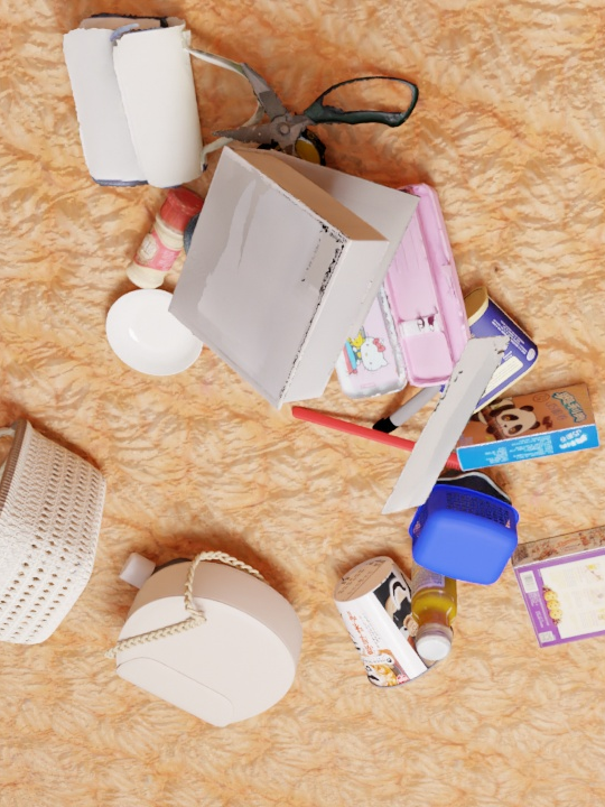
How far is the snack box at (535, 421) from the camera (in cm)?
112.8
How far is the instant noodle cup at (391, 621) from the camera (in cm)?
127.0
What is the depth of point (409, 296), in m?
1.027
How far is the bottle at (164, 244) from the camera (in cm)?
104.8
